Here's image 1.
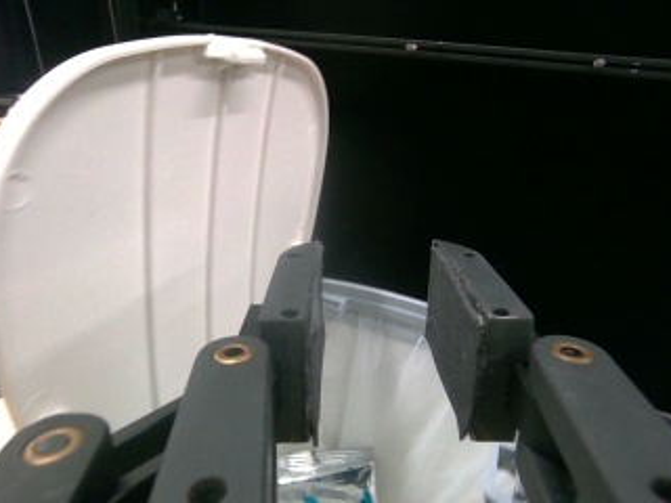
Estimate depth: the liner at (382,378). I'd say 27.0 cm.
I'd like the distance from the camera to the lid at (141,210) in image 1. Depth: 13.1 cm.
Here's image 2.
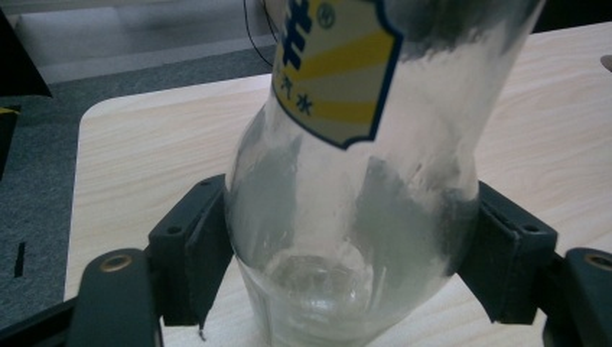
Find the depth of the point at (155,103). It's about 25.2 cm away.
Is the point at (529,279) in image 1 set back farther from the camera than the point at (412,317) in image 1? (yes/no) Yes.
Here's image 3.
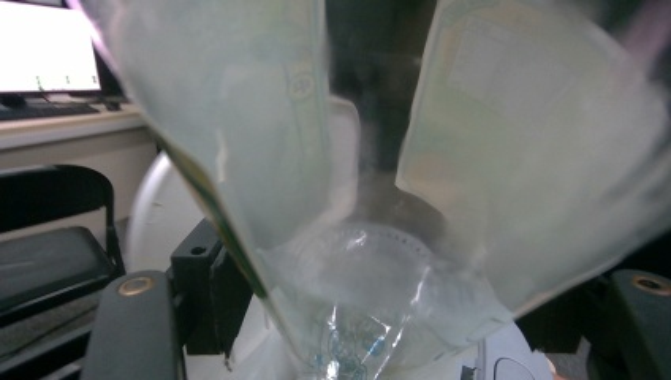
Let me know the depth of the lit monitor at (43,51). It's roughly 135.2 cm from the lens.
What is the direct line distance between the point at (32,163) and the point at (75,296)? ~60.2 cm
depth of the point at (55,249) Around 103.4 cm.
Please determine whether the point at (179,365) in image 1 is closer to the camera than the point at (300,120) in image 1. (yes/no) Yes.
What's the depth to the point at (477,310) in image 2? That's 17.8 cm.
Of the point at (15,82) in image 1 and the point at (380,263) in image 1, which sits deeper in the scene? Probably the point at (15,82) in image 1.
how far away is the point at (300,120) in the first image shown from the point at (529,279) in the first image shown I get 106.5 cm.
